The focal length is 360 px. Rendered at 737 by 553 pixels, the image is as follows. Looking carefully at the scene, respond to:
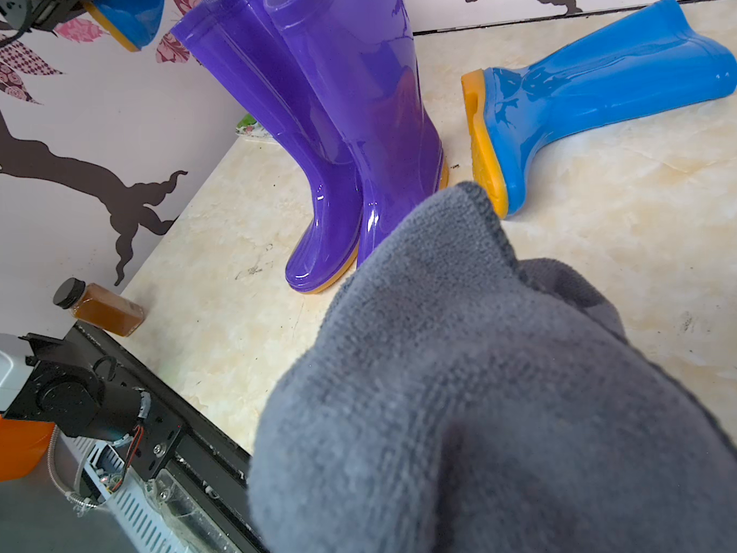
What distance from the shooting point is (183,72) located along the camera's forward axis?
0.78 meters

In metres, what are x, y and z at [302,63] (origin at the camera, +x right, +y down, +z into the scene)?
(-0.050, -0.155, 0.293)

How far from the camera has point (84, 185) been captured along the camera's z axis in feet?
2.32

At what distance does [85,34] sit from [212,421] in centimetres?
63.8

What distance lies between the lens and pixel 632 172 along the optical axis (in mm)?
369

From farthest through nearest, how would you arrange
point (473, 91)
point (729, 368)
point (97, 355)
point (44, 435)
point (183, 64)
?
point (183, 64), point (97, 355), point (44, 435), point (473, 91), point (729, 368)

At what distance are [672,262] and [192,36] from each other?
0.49 meters

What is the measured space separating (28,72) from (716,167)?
0.94 meters

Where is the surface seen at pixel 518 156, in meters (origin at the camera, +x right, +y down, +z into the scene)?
(0.159, -0.118, 0.369)

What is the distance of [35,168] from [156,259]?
0.692ft

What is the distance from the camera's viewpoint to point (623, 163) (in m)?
0.38

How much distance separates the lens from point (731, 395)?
0.801 ft

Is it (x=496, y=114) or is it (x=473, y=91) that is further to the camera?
(x=473, y=91)

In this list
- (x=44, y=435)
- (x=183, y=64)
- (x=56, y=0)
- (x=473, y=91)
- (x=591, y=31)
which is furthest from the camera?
(x=183, y=64)

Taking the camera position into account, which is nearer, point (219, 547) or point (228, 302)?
point (219, 547)

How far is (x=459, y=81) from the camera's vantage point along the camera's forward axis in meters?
0.60

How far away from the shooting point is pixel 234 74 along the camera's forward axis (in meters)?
0.38

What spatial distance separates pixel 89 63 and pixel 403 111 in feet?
2.02

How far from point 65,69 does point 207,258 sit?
36.0 cm

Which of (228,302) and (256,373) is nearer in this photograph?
(256,373)

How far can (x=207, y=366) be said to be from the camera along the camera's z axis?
52.6 centimetres

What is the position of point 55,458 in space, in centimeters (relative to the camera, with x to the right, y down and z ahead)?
(-44.4, 24.4, 56.6)

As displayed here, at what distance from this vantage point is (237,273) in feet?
1.98
